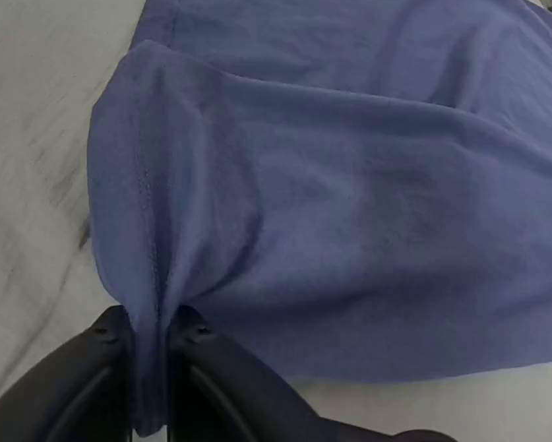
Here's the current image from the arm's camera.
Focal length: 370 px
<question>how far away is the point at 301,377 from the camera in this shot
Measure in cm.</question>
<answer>13.5</answer>
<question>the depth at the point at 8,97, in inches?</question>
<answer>4.9</answer>
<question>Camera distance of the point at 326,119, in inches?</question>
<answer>6.7</answer>
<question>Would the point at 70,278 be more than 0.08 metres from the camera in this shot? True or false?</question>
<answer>True.</answer>
